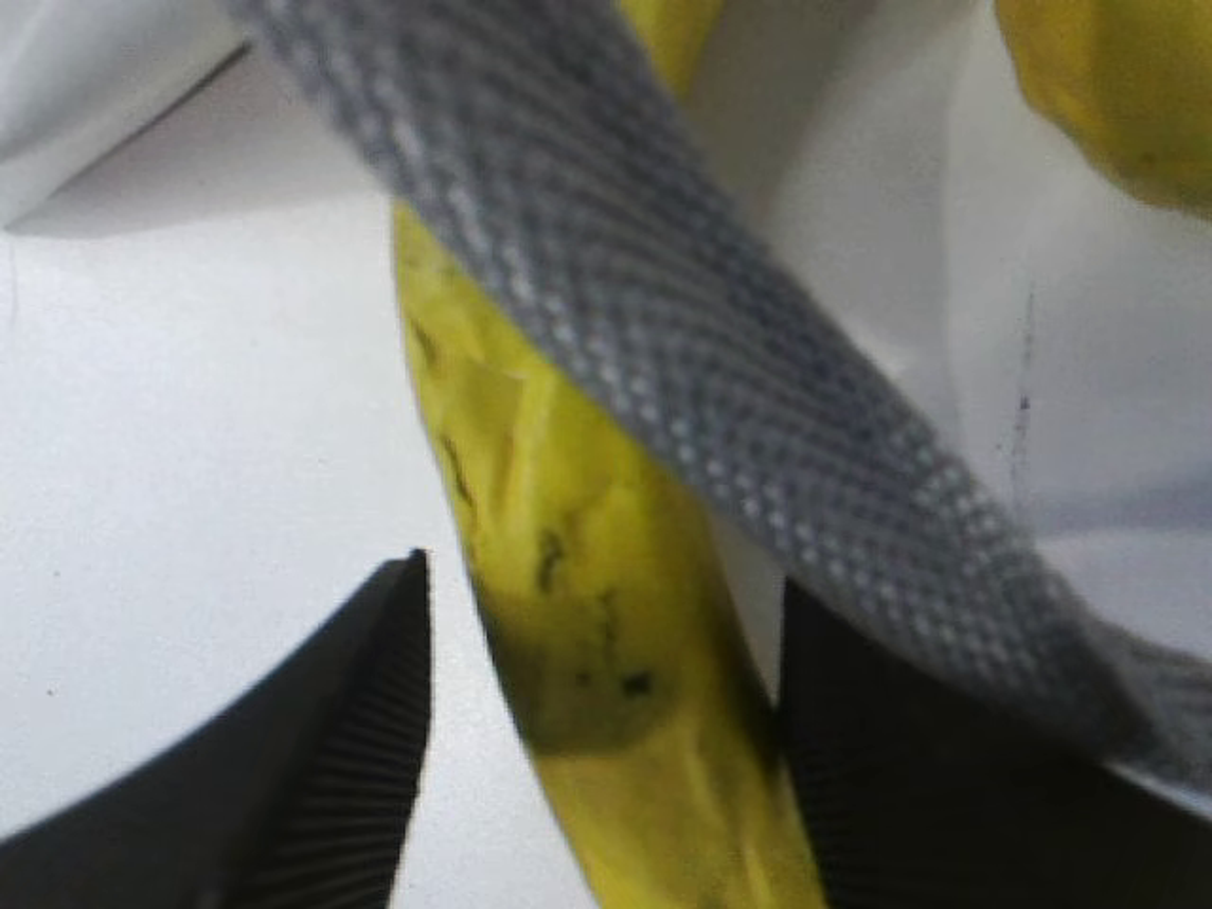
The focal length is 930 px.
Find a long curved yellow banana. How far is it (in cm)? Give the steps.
Location: (629, 680)
Opposite edges: (478, 602), (708, 524)
Apparent size = sqrt((708 - 478)^2 + (602 - 524)^2) = 243 px
Physical size: about 2.8 cm
Distance = focal length * physical size / apparent size = 930 * 2.8 / 243 = 10.7 cm
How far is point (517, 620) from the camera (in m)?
0.11
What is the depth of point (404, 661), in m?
0.10
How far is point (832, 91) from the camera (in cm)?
13.1
